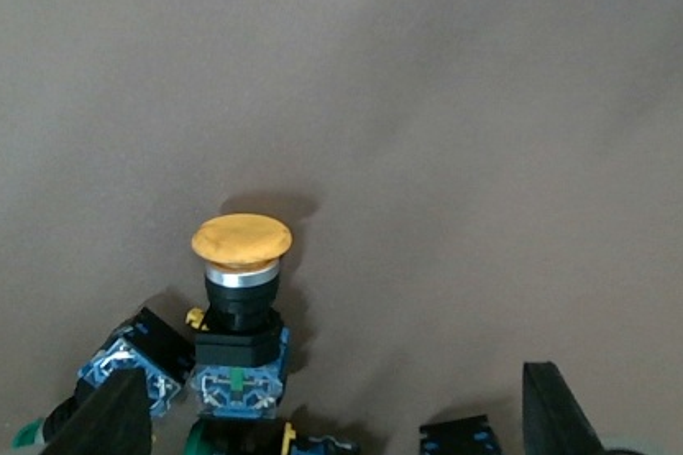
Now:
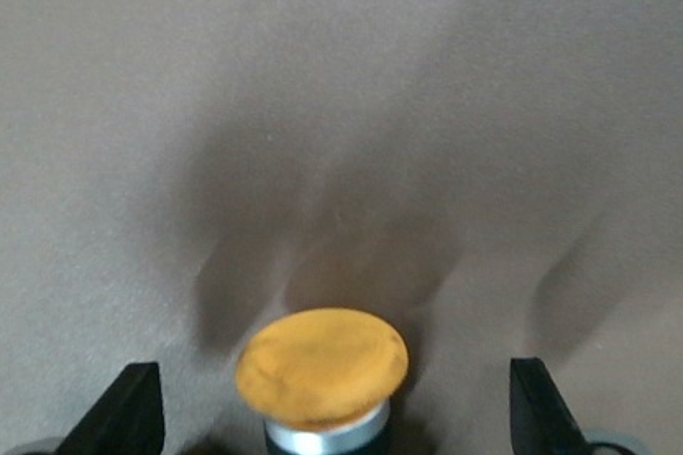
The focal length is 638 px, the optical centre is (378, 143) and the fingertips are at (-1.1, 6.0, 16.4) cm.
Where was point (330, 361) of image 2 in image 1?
[247, 236]
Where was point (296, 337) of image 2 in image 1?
[229, 225]
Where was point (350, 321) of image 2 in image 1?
[261, 220]
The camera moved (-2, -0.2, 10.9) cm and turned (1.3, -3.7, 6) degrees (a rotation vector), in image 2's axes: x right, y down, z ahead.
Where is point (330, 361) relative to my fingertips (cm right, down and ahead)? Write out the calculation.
Match in image 1: (247, 236)
Lens distortion: small
With the camera's turn undone = (247, 236) rotated by (-1.3, 3.7, -6) degrees = (300, 261)
Shift in y = 261 − 361 = -100 px
Pixels from centre = 261 − 143 = 118 px
Depth = (focal length × move down − pixels from centre × move ahead) / shift = (638 × (-0.2) − 118 × 10.9) / (-100) = (-127.6 − 1286.2) / (-100) = -1413.8 / (-100) = 14.1 cm
Right of the camera = (x − centre x) × depth / focal length = (330 − 378) × 14.1 / 638 = -1.1 cm
Down from the camera = (y − centre y) × depth / focal length = (361 − 143) × 14.1 / 638 = 4.8 cm
Offset = (right, down, depth) − fingertips = (-1.1, 4.8, 14.1) − (-1.1, 6.0, 16.4) = (0.0, -1.2, -2.3) cm
If I closed now, would that point be between the fingertips? maybe
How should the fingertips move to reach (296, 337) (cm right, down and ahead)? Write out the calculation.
Match in image 1: (229, 225)
Lens distortion: small
With the camera's turn undone = (229, 225) rotated by (-1.3, 3.7, -6) degrees = (281, 251)
Shift in y = 251 − 337 = -86 px
Pixels from centre = 251 − 143 = 108 px
Depth = (focal length × move down − pixels from centre × move ahead) / shift = (638 × (-0.2) − 108 × 10.9) / (-86) = (-127.6 − 1177.2) / (-86) = -1304.8 / (-86) = 15.2 cm
Right of the camera = (x − centre x) × depth / focal length = (296 − 378) × 15.2 / 638 = -2.0 cm
Down from the camera = (y − centre y) × depth / focal length = (337 − 143) × 15.2 / 638 = 4.6 cm
Offset = (right, down, depth) − fingertips = (-2.0, 4.6, 15.2) − (-1.1, 6.0, 16.4) = (-0.9, -1.4, -1.2) cm
If I closed now, would that point be between the fingertips? maybe
